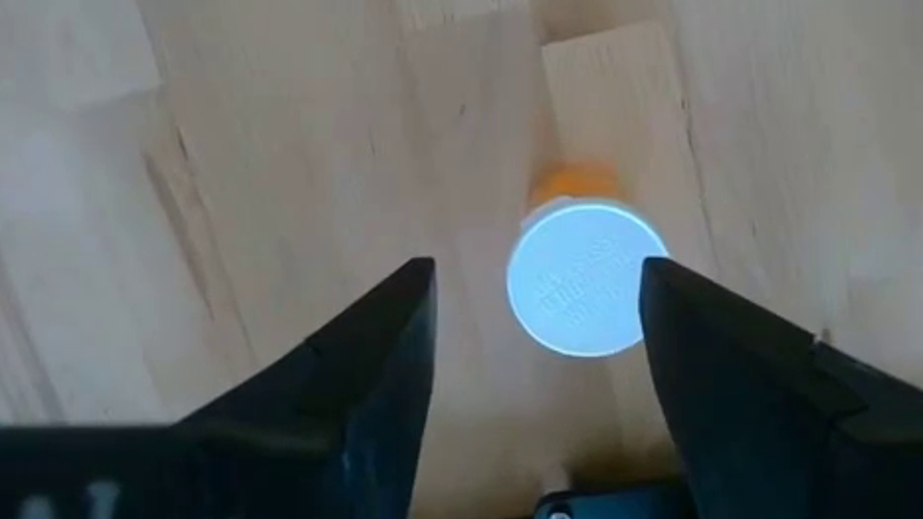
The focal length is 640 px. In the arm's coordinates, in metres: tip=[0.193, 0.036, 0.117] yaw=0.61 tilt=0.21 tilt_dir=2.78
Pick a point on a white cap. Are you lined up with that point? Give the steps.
White cap: at (585, 242)
Spot straight below the gripper: (558, 200)
Gap right in the picture ~ 0.008 m
Gap up in the picture ~ -0.012 m
Picture right, in the arm's axes = (cos(yaw), sin(yaw)) = (cos(0.61), sin(0.61)) = (0.820, 0.573)
Picture up, in the arm's axes = (-sin(yaw), cos(yaw)) = (-0.573, 0.820)
Move = gap right * picture right + gap up * picture up = 0.008 * (0.820, 0.573) + (-0.012) * (-0.573, 0.820) = (0.013, -0.005) m
Goal = tip + move = (0.193, 0.036) + (0.013, -0.005) = (0.206, 0.031) m
Distance to move = sqrt(0.013**2 + (-0.005)**2) = 0.014 m
Lined up (within 0.02 m)? 0.014 < 0.02, so yes
